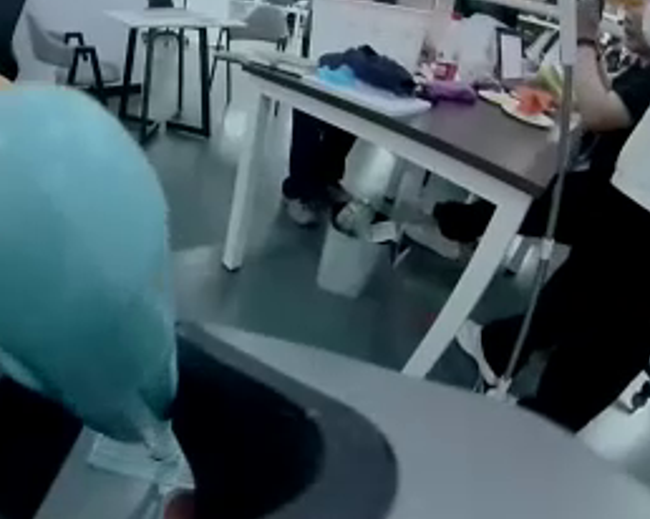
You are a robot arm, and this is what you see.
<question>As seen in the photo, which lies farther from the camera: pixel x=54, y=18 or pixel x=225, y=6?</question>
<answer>pixel x=225, y=6</answer>
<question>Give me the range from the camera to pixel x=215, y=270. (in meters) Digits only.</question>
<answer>1.35</answer>
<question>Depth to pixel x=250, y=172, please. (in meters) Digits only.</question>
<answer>1.15</answer>
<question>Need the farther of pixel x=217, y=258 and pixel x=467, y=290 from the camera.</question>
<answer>pixel x=217, y=258</answer>
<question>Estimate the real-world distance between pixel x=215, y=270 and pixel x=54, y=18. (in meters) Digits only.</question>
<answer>1.97</answer>
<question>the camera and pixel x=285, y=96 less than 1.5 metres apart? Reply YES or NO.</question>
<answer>YES.</answer>
